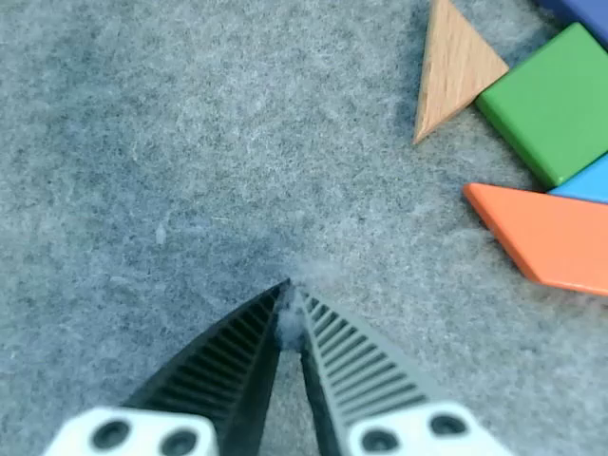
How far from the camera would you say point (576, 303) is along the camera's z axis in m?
0.124

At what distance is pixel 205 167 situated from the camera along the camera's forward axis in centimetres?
14.0

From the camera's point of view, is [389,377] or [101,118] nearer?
[389,377]

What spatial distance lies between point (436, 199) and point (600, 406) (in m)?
0.074

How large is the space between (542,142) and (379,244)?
54mm

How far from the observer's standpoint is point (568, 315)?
0.124 meters

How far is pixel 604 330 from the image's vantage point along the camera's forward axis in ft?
0.404

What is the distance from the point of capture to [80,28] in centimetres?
15.0

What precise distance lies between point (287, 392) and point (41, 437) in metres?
0.082

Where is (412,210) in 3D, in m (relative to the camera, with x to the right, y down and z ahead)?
(0.033, -0.006, 0.132)

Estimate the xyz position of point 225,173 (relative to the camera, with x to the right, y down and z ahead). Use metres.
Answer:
(-0.026, -0.018, 0.140)

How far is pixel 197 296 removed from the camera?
0.450 ft

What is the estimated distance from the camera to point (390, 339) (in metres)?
0.130

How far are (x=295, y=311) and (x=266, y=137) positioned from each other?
58 millimetres

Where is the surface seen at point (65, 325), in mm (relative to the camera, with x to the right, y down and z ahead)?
(-78, 31, 141)

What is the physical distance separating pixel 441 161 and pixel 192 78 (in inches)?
3.37

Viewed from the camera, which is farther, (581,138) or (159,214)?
(159,214)

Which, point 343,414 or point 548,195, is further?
point 548,195

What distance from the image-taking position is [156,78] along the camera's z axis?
0.476 feet

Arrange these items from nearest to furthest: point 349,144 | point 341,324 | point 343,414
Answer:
point 343,414, point 341,324, point 349,144

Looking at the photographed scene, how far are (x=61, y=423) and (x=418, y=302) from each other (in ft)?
0.393

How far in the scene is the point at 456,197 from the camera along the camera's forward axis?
0.429 feet

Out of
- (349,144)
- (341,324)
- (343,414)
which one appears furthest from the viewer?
(349,144)
